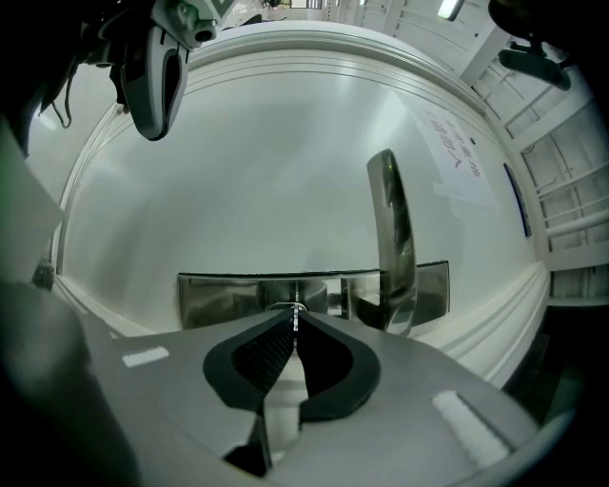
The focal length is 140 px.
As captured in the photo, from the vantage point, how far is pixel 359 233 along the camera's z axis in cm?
15.4

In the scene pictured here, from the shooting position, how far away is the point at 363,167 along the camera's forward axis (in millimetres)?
168

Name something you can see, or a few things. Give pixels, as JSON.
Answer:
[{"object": "small round cylinder", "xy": [283, 307]}]

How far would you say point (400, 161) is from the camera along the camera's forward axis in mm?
173

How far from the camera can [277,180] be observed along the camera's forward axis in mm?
162

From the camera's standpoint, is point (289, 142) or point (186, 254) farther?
point (289, 142)

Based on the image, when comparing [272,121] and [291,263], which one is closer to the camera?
[291,263]

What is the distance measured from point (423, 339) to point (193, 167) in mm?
374

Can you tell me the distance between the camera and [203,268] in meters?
0.14

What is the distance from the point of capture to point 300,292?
132 millimetres

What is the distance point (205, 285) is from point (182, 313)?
2.12 inches

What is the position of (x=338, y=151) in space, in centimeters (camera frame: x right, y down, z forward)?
(4.6, -11.8, 17.1)

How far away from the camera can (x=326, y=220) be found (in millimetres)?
155

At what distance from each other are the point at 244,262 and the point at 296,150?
15.3 centimetres

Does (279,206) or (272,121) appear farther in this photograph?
(272,121)

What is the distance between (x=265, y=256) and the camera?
0.481 ft

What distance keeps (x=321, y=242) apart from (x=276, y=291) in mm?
68

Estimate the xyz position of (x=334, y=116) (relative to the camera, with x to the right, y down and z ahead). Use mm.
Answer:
(48, -195, 183)
